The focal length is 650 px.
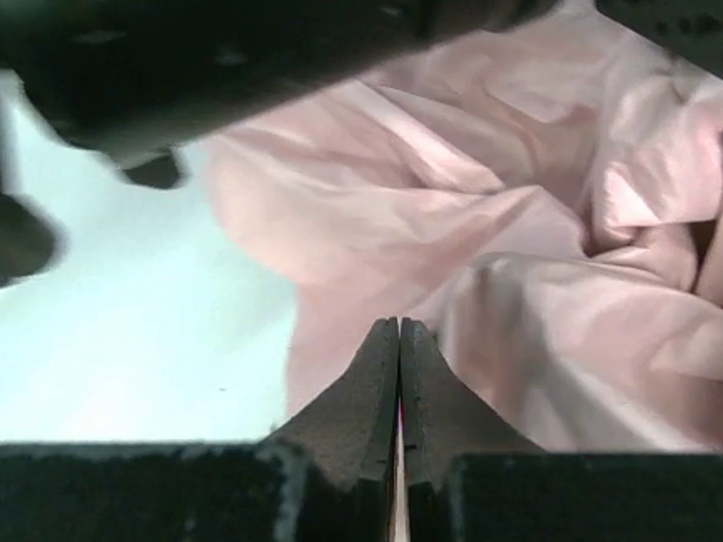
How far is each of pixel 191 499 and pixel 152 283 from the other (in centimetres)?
45.4

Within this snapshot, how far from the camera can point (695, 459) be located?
34mm

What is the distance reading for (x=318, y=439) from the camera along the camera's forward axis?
8.2cm

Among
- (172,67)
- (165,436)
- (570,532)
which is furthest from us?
(165,436)

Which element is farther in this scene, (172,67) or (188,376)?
(188,376)

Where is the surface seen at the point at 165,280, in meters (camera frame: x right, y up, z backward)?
(-0.138, -0.005, -0.468)

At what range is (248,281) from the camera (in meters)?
0.471

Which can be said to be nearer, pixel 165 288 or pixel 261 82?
pixel 261 82

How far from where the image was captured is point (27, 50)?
77 millimetres

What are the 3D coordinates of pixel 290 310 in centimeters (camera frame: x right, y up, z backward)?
(-5.1, -2.6, -46.5)

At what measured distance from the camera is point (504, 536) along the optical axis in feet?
0.106

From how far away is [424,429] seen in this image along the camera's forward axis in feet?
0.279

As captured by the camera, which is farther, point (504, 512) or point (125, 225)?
point (125, 225)

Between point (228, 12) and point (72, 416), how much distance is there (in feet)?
1.342

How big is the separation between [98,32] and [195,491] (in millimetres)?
64

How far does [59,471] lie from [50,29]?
0.060 m

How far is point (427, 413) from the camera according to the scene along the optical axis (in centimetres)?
9.1

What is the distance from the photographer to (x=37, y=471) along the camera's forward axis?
0.035 meters

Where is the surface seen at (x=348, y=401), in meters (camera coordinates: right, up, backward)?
(-0.002, -0.019, -0.097)

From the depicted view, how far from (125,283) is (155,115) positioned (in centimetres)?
40.0

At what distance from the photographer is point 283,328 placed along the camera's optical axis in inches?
18.10

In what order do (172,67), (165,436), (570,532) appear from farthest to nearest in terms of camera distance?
(165,436), (172,67), (570,532)
